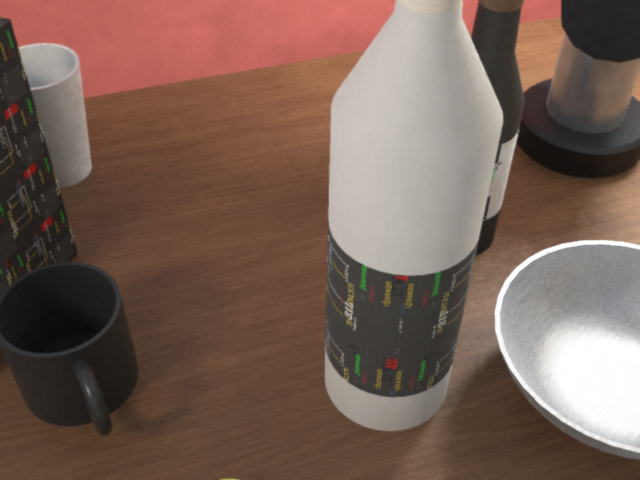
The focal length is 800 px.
Question: Identify the one closer to the camera: the mug at (64,323) or pixel (342,239).
Answer: Pixel (342,239)

Question: The cup at (59,108) — depth in millimetres?
Answer: 658 millimetres

Question: Say the depth of pixel (537,261). Measure in millimetres.
Answer: 586 millimetres

Question: Is pixel (520,162) in front of pixel (400,123), as seen from the camera? True or false?
Answer: False

Question: Which of these is closer to the viewer: pixel (410,146) or pixel (143,49)?
Answer: Pixel (410,146)

Question: Please report the distance between the lens and pixel (607,364). Measure in millimetres.
Answer: 581 millimetres

